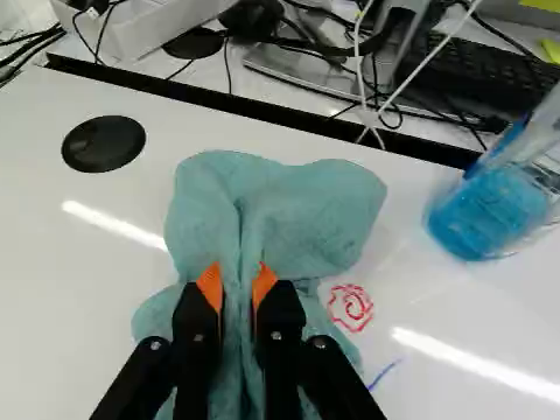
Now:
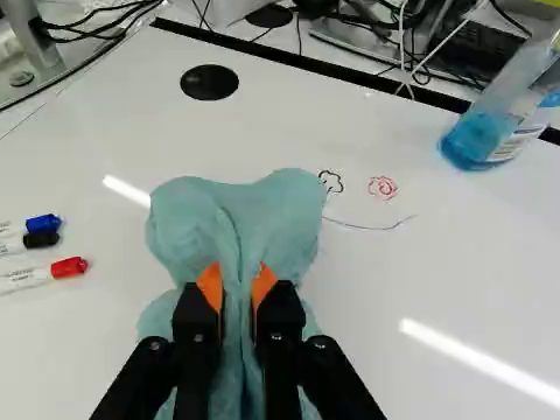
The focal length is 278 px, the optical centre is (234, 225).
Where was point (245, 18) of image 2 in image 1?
[162, 47]
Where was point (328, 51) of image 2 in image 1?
[267, 87]
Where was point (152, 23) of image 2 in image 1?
[43, 62]
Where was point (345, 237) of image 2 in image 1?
hidden
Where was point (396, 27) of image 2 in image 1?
[351, 53]
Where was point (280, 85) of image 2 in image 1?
[202, 141]
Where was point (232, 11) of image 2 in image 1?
[141, 40]
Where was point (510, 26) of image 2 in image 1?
[490, 36]
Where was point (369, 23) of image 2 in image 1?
[317, 49]
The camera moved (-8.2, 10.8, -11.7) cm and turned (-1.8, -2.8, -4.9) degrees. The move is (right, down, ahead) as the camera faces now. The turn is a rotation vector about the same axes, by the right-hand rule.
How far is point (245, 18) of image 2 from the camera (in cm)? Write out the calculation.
Match in image 1: (162, 47)
Lens distortion: small
Corrected for the turn = (162, 47) rotated by (1.8, 2.8, 4.9) degrees = (191, 31)
Disparity in x = 191 − 245 = -54 px
Pixels from centre = 191 − 234 = -43 px
Depth = (focal length × move right − pixels from centre × move ahead) ÷ disparity = (278 × (-8.2) − (-43) × (-11.7)) ÷ (-54) = (-2279.6 − 503.1) ÷ (-54) = -2782.7 ÷ (-54) = 51.5 cm
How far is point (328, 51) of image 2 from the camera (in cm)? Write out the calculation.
Match in image 1: (267, 87)
Lens distortion: small
Corrected for the turn = (267, 87) rotated by (1.8, 2.8, 4.9) degrees = (294, 79)
Disparity in x = 294 − 328 = -34 px
Pixels from centre = 294 − 234 = 60 px
Depth = (focal length × move right − pixels from centre × move ahead) ÷ disparity = (278 × (-8.2) − 60 × (-11.7)) ÷ (-34) = (-2279.6 − (-702)) ÷ (-34) = -1577.6 ÷ (-34) = 46.4 cm
